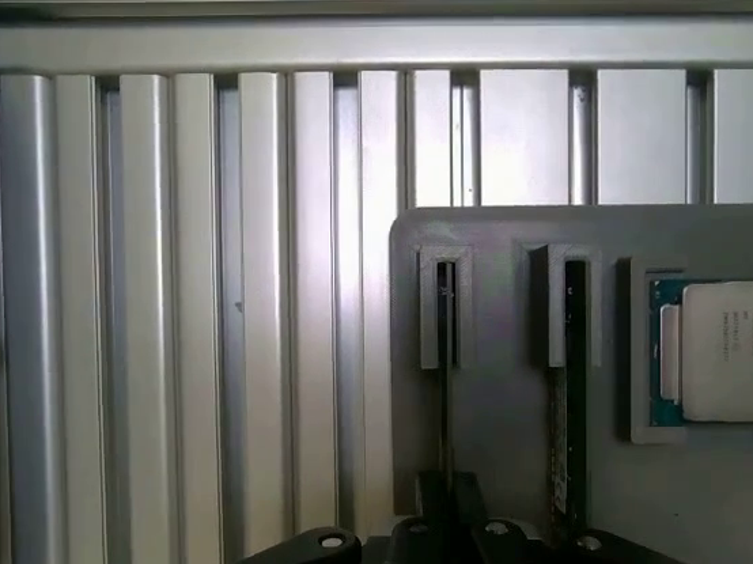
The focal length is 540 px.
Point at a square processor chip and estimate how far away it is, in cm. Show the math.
Location: (734, 344)
Opposite edges: (735, 282), (738, 421)
Apparent size = sqrt((738 - 735)^2 + (421 - 282)^2) = 139 px
Actual size ≈ 4.2 cm
Distance = focal length * actual size / apparent size = 540 * 4.2 / 139 = 16.3 cm
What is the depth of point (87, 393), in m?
0.180
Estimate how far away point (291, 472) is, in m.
0.182
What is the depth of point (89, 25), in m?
0.178
